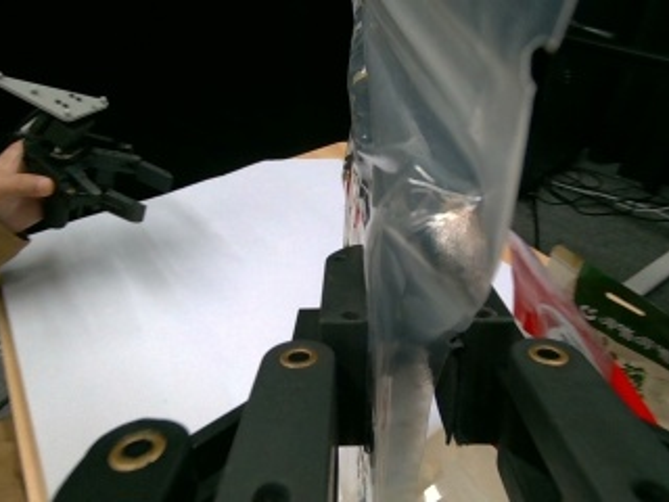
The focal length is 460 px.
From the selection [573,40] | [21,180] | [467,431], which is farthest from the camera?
[573,40]

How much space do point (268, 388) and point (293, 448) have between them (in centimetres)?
1.3

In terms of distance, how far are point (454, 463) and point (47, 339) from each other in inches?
16.47

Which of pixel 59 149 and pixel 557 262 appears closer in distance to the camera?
pixel 557 262

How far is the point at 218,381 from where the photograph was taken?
0.434 metres

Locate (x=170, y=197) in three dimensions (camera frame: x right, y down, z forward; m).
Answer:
(-0.242, -0.079, 0.688)

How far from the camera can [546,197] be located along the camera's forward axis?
1.891 m

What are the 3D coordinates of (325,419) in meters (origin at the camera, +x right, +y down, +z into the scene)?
(-0.001, 0.022, 0.058)

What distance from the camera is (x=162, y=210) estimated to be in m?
0.663

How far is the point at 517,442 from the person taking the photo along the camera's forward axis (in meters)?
0.070

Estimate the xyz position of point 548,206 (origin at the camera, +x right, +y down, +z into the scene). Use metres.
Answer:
(0.895, -0.188, 1.844)

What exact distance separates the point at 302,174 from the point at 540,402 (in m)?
0.700

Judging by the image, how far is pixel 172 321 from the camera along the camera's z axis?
1.628ft

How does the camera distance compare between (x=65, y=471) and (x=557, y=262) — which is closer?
(x=557, y=262)

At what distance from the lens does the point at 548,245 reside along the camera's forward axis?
164.3 centimetres

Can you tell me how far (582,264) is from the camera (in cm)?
29.3

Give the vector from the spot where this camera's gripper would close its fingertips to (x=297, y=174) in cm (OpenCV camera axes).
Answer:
(-7.3, -13.0, 62.9)

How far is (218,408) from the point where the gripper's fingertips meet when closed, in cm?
34.9

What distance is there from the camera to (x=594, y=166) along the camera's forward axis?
208.7cm

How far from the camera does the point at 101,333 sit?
486mm

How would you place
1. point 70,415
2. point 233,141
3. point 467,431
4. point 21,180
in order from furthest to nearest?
point 233,141 → point 21,180 → point 70,415 → point 467,431

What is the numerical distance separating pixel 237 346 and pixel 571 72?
1.584 metres

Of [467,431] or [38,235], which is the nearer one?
[467,431]

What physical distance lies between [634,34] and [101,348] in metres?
1.968

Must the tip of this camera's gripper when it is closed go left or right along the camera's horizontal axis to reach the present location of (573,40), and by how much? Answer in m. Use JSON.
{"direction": "right", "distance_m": 0.621}

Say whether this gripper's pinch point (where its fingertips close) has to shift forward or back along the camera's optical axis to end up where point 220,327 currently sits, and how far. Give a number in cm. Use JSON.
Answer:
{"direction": "forward", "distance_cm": 37.7}

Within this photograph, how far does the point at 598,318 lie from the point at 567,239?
1.549m
